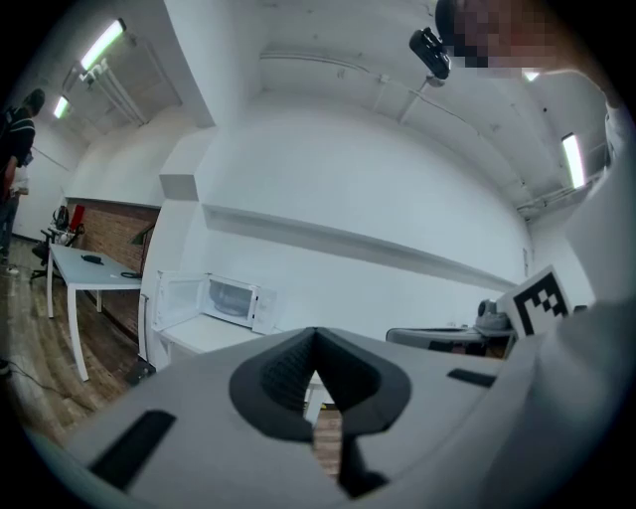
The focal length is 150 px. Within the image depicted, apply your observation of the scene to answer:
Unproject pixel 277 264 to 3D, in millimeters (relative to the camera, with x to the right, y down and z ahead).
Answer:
(-297, 76, 1088)

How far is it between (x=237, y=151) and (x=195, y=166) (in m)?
0.379

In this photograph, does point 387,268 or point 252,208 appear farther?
point 387,268

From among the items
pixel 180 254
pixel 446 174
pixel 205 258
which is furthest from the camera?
pixel 446 174

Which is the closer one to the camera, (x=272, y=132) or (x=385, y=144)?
(x=272, y=132)

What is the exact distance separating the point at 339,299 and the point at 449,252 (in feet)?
3.602

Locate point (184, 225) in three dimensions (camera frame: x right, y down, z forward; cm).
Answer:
(-96.8, -21.6, 86.5)

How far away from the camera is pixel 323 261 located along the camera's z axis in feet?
3.719

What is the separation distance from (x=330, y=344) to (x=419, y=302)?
4.873ft

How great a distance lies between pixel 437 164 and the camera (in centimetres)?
124.6

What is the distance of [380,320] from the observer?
1.118 metres

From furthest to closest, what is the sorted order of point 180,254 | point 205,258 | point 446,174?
1. point 446,174
2. point 205,258
3. point 180,254

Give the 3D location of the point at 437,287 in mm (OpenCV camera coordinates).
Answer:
(1187, 327, 1234)

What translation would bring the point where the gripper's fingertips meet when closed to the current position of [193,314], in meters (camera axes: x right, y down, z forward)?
(-0.672, 0.267, 0.522)

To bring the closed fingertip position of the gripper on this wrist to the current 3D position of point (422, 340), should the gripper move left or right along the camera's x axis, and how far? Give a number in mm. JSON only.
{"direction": "right", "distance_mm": 95}

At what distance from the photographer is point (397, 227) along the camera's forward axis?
1065 mm

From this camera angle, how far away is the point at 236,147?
1014 mm

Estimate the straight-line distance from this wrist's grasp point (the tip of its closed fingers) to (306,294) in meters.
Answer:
1.004

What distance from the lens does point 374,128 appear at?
47.13 inches

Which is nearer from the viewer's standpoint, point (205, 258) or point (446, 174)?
point (205, 258)

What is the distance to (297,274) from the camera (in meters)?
1.096

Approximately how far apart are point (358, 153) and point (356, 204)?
0.509 metres

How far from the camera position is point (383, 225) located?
3.449 ft

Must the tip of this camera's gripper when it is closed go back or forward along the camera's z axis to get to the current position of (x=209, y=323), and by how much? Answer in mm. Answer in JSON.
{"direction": "forward", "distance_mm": 529}

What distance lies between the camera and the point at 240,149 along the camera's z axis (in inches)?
39.95

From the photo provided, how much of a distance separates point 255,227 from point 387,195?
1071 mm

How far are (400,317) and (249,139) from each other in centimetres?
201.6
